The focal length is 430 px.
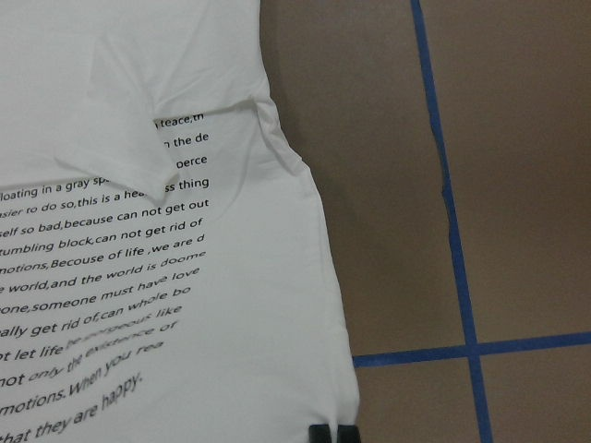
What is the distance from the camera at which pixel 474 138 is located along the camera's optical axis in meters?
0.397

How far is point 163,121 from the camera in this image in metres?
0.363

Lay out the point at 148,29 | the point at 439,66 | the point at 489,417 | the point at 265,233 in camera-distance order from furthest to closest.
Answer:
the point at 439,66 > the point at 148,29 > the point at 489,417 > the point at 265,233

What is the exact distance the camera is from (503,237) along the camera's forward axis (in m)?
0.380

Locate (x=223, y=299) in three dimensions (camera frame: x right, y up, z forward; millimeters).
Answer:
(-50, -54, 290)

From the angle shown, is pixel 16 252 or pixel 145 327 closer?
pixel 145 327

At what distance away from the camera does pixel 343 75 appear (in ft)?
1.377

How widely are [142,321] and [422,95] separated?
12.48 inches

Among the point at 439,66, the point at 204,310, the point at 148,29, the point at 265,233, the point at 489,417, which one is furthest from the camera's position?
the point at 439,66

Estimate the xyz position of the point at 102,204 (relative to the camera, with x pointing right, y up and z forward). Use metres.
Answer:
(-0.156, 0.013, 0.345)

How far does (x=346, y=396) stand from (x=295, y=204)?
0.161m

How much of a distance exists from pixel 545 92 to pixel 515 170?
0.268ft

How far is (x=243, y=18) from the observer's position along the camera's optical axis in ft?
1.282

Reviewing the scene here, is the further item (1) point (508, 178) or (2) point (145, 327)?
(1) point (508, 178)

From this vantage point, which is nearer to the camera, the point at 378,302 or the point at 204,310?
the point at 204,310

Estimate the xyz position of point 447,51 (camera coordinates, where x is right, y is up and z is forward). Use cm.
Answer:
(14.6, 16.4, 41.5)

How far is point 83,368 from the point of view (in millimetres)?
286

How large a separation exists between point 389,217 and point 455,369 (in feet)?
0.468

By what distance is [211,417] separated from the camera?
0.760 feet

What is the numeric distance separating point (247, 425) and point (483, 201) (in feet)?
0.937

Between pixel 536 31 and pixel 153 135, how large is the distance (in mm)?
372

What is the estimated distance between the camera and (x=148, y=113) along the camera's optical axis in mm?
362

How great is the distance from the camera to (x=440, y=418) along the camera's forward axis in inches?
14.16
